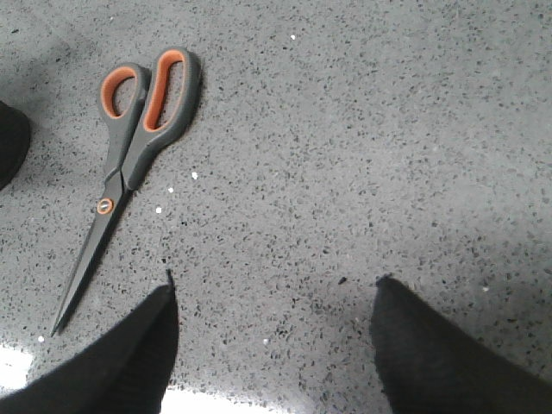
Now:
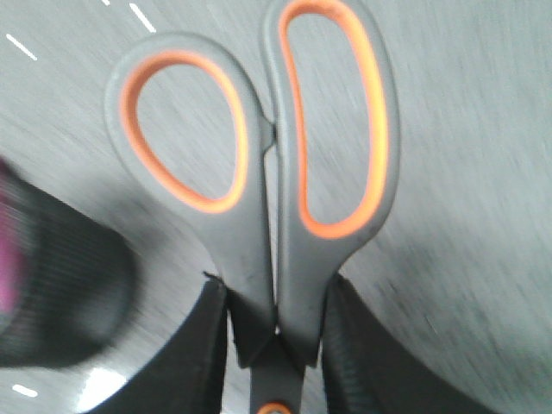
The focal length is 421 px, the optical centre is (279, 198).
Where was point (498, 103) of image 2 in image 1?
out of view
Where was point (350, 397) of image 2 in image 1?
on the gripper
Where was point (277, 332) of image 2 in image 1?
moved
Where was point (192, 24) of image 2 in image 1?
out of view
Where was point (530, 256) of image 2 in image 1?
[288, 20]
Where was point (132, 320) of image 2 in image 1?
[28, 155]
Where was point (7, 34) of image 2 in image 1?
out of view
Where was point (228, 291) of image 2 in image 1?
on the gripper
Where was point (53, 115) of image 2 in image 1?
out of view
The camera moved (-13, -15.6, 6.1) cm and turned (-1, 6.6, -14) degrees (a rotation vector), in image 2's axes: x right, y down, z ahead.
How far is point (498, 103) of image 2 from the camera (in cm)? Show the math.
Same point in image 1: out of view, so can't triangulate
Depth by eye ≈ 26.4 cm
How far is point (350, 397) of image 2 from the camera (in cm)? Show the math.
Same point in image 1: it moves with the camera, so can't triangulate
Depth by eye ≈ 7.9 cm
